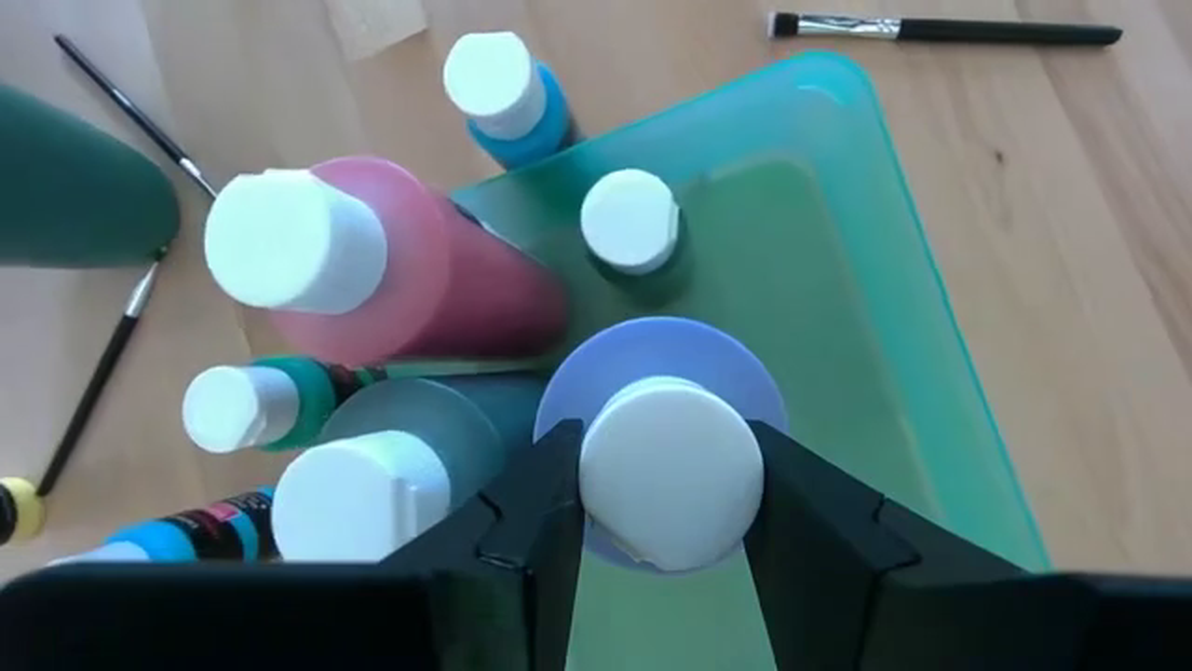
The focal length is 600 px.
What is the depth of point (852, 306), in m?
0.25
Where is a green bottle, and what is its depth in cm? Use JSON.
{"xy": [88, 202], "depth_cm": 25.4}
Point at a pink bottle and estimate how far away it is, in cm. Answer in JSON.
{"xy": [345, 250], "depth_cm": 11.7}
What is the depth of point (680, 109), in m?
0.26
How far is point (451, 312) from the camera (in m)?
0.14
